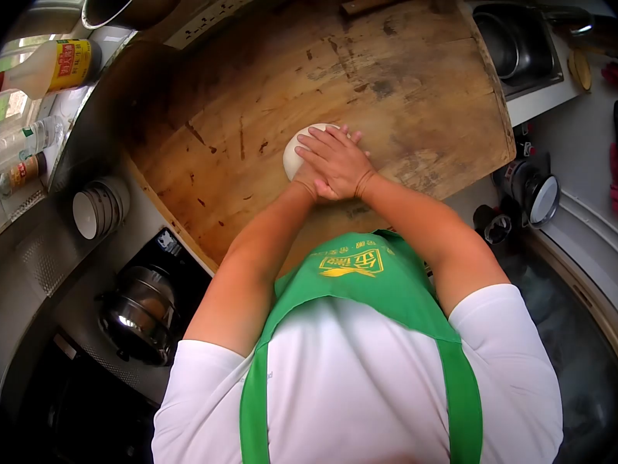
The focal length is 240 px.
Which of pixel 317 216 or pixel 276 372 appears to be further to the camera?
pixel 317 216

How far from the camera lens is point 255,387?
0.17 metres

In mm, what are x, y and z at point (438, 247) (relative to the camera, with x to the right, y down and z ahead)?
(164, 20, 272)

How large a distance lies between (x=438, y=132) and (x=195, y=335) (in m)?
0.61

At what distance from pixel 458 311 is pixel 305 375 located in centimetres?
16.5

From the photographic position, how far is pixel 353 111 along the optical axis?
1.505ft

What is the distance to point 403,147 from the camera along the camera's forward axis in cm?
50.1

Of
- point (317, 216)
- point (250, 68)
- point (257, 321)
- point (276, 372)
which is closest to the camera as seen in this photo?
point (276, 372)

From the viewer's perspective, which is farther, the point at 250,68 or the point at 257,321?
the point at 250,68

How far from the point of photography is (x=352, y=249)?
404 millimetres

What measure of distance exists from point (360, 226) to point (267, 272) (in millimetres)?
351

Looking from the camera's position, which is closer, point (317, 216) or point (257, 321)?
point (257, 321)

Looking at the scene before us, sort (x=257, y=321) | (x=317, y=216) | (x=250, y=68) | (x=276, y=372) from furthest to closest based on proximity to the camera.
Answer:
(x=317, y=216) > (x=250, y=68) > (x=257, y=321) > (x=276, y=372)

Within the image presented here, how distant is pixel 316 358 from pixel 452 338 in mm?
127

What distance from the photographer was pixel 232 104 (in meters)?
0.44

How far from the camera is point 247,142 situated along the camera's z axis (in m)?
0.49

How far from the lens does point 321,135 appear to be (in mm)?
426

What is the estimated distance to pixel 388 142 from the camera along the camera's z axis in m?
0.50

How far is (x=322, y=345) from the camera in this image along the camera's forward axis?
202mm

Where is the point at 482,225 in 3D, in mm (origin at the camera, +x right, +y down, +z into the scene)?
(1225, -41, 1358)

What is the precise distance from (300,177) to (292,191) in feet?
0.16

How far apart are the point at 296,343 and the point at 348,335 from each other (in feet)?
0.16

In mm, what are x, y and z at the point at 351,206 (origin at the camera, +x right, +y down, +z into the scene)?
(104, -63, 580)
